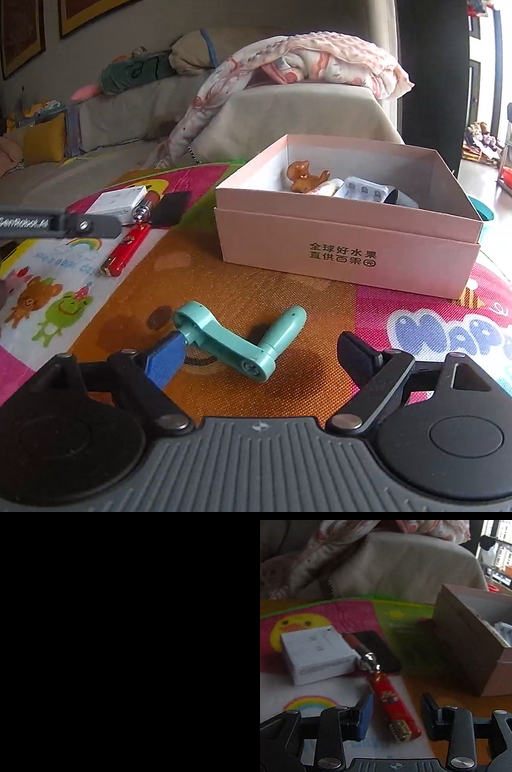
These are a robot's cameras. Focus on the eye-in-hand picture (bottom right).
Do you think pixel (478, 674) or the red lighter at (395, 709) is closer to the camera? red lighter at (395, 709)
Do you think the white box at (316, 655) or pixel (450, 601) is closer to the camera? white box at (316, 655)
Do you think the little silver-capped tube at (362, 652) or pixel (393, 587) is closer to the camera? little silver-capped tube at (362, 652)
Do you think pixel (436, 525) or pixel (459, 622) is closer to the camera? pixel (459, 622)
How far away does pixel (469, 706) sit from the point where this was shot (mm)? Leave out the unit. 224
